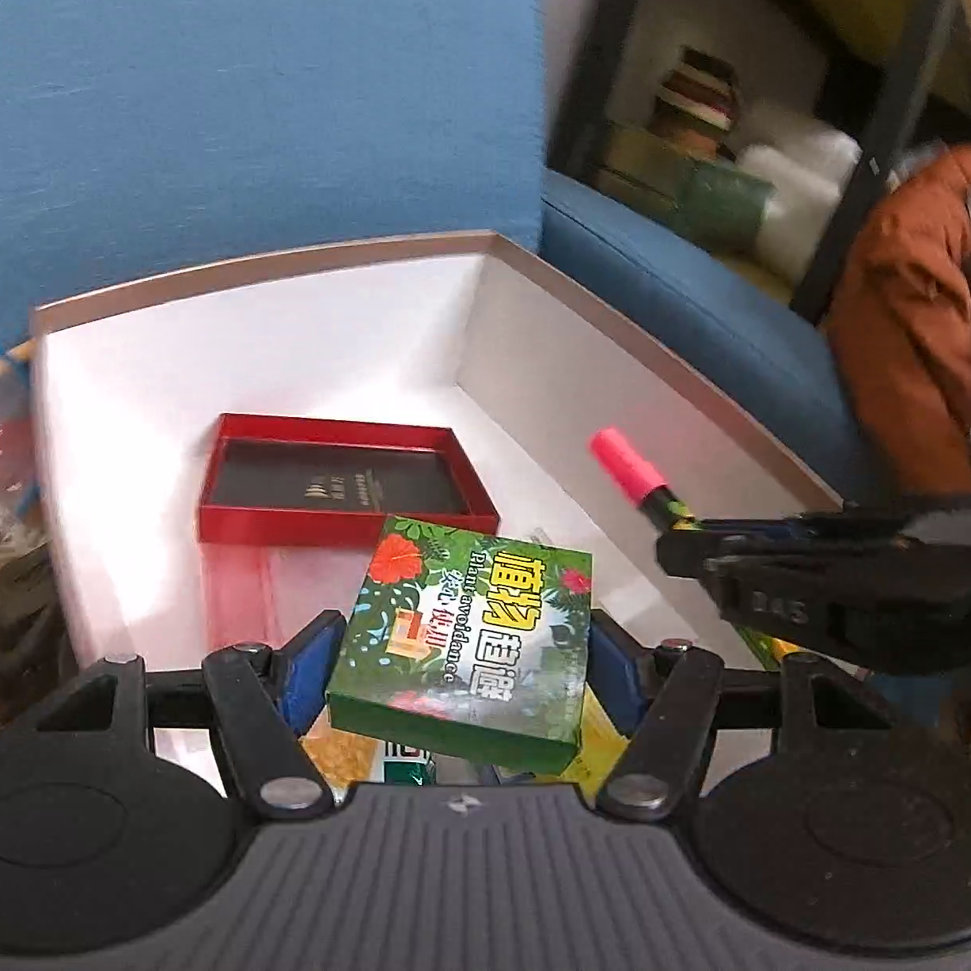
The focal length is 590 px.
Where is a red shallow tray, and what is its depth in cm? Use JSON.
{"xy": [345, 481], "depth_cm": 30.2}
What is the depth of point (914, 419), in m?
0.223
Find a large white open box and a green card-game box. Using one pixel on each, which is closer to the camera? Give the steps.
Large white open box: at (282, 354), depth ≈ 30.6 cm
Green card-game box: at (464, 639), depth ≈ 13.3 cm
Depths: 13.3 < 30.6
Closer: green card-game box
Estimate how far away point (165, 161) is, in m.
0.231
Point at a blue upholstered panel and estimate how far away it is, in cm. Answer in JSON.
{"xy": [155, 101], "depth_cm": 21.4}
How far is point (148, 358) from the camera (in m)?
0.254
